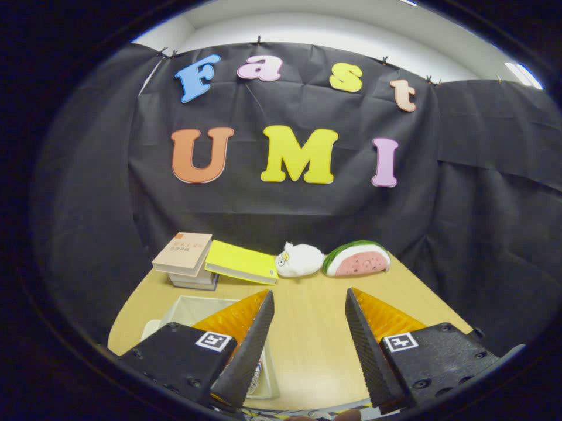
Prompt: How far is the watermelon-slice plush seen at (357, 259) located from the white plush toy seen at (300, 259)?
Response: 21 cm

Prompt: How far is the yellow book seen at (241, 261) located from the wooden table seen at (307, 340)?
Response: 37 cm

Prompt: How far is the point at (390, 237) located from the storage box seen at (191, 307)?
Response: 103 cm

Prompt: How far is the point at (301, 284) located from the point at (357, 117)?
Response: 88 cm

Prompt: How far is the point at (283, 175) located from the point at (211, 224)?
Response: 43 cm

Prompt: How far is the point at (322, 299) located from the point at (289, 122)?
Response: 81 cm

